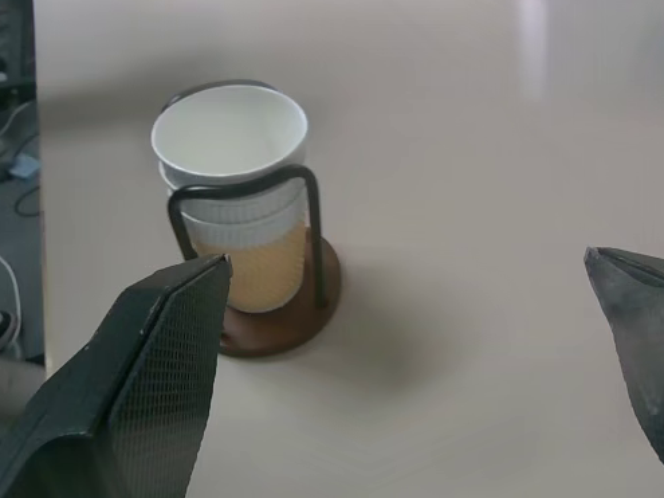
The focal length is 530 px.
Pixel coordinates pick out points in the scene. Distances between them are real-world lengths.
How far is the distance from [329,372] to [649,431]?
0.230 meters

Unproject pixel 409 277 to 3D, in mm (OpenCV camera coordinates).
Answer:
(50, 18, 342)

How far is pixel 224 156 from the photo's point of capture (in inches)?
9.69

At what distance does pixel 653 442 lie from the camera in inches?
3.12

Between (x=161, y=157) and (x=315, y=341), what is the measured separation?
5.42 inches

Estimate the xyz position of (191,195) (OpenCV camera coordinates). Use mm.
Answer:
(-62, -24, 236)

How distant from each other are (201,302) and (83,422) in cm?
3.0

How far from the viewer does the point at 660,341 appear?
0.252 ft

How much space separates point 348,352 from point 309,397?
3.4 centimetres

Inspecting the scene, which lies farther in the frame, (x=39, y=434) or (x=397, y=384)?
(x=397, y=384)

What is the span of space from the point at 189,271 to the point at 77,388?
28 millimetres

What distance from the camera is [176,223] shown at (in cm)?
25.1

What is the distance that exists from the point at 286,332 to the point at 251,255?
0.199ft

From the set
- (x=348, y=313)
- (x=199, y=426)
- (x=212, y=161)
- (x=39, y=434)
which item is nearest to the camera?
(x=39, y=434)

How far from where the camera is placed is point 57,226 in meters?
0.387

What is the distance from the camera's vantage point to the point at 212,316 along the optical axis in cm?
9.2

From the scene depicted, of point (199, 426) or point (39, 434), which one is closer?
point (39, 434)

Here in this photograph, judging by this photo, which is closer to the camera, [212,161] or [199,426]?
[199,426]

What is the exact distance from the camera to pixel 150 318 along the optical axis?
2.85 inches

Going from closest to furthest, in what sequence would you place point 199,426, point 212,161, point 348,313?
point 199,426
point 212,161
point 348,313

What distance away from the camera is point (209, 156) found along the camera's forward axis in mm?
246

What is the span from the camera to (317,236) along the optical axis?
0.965 feet

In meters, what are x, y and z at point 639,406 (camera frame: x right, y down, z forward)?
(0.049, 0.025, 0.083)
